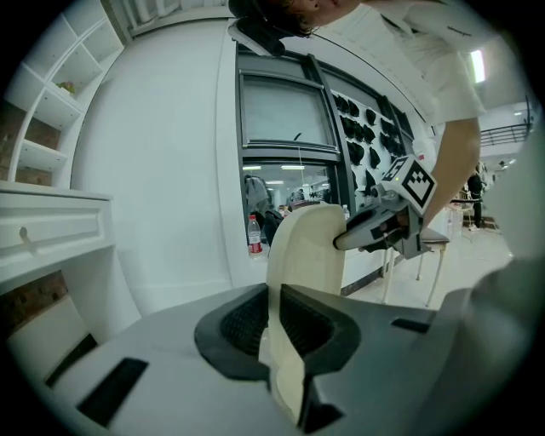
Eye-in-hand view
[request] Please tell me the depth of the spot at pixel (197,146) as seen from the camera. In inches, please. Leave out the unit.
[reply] 18.5
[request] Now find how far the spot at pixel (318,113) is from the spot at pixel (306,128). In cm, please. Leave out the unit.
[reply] 27.9
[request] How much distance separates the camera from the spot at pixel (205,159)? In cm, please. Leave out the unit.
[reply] 48.2
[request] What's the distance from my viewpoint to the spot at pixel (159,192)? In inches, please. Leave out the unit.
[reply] 17.4
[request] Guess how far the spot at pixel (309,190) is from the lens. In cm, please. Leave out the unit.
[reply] 108.7
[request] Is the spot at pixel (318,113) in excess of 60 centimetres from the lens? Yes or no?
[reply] Yes.
